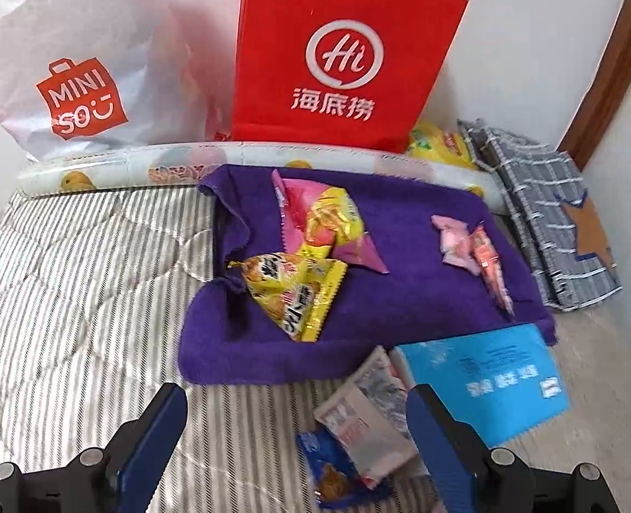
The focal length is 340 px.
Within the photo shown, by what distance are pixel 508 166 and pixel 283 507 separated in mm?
467

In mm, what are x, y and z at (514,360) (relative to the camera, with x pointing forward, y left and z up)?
(216, -153, -74)

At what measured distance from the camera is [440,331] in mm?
290

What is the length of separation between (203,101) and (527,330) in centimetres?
41.7

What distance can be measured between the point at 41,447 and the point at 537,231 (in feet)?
1.814

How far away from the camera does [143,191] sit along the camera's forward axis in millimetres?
339

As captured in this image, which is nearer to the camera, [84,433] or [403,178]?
[84,433]

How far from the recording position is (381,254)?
0.336 m

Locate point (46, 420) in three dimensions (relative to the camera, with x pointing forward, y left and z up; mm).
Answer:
(163, 194, -111)

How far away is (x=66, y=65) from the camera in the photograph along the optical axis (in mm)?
221

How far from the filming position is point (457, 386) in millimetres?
192

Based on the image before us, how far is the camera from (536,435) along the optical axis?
239mm

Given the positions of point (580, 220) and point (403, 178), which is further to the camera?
point (580, 220)

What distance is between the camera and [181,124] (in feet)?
1.106

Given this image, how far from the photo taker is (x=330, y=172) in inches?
14.29

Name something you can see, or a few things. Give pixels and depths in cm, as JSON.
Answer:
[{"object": "red paper bag", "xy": [334, 49], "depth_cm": 31.6}, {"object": "striped mattress", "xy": [82, 313], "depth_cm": 23.0}, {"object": "purple towel", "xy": [412, 269], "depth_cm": 33.2}, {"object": "white plastic bag", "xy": [78, 55], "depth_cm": 21.7}, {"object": "yellow snack packet", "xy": [292, 296], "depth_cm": 23.0}, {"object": "blue tissue pack", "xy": [483, 378], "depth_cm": 19.9}]

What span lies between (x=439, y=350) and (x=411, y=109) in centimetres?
30.1

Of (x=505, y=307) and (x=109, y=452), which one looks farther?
(x=505, y=307)
